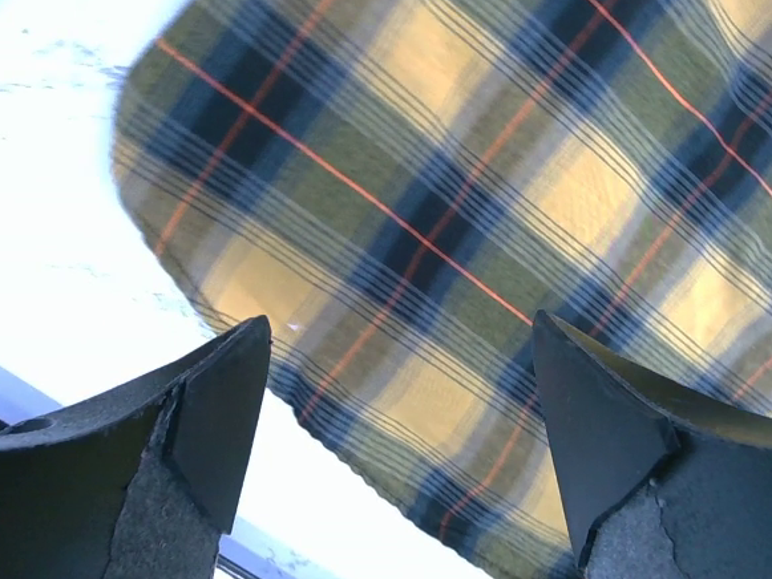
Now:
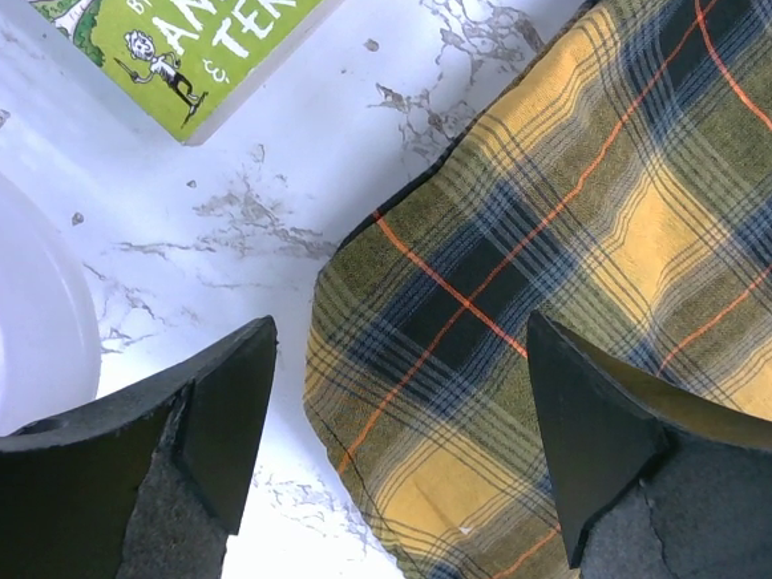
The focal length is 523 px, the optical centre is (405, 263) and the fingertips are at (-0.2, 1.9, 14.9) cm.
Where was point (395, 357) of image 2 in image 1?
[189, 154]
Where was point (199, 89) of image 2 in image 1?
out of view
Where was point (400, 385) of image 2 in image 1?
[200, 181]
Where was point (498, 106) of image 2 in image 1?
out of view
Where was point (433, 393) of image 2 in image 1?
[233, 190]
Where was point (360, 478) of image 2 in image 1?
[179, 265]
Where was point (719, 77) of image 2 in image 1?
out of view
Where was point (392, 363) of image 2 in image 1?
[188, 159]
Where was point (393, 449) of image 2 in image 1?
[207, 242]
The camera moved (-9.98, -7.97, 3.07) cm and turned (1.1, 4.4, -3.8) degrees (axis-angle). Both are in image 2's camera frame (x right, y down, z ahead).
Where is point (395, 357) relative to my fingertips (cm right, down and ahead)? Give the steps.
Same point in image 1: (189, 154)
Lens distortion: small
With the camera's turn undone = (189, 154) rotated by (-1.1, -4.4, 3.8) degrees = (149, 145)
Parallax in x = 149 - 395 = -246 px
Pixels from centre = 149 - 405 = -256 px
Depth = (focal length * move right - pixels from centre * move ahead) / parallax = (523 * (-9.98) - (-256) * 3.07) / (-246) = (-5219.54 - (-785.92)) / (-246) = -4433.62 / (-246) = 18.0 cm
Right of the camera = (x - centre x) * depth / focal length = (395 - 405) * 18.0 / 523 = -0.3 cm
Down from the camera = (y - centre y) * depth / focal length = (357 - 263) * 18.0 / 523 = 3.2 cm
From the fingertips = (right, down, depth) - fingertips = (-0.3, 3.2, 18.0) - (-0.2, 1.9, 14.9) = (-0.1, 1.3, 3.1) cm
Is that point where the fingertips would close? no
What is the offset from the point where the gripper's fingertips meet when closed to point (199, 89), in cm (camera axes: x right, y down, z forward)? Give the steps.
Same point in image 1: out of view, so can't triangulate
Depth ≈ 13.2 cm
Right of the camera = (x - centre x) * depth / focal length = (199 - 405) * 13.2 / 523 = -5.2 cm
Down from the camera = (y - centre y) * depth / focal length = (89 - 263) * 13.2 / 523 = -4.4 cm
From the fingertips = (right, down, depth) - fingertips = (-5.2, -4.4, 13.2) - (-0.2, 1.9, 14.9) = (-5.0, -6.3, -1.7) cm
Is that point where the fingertips would close? no
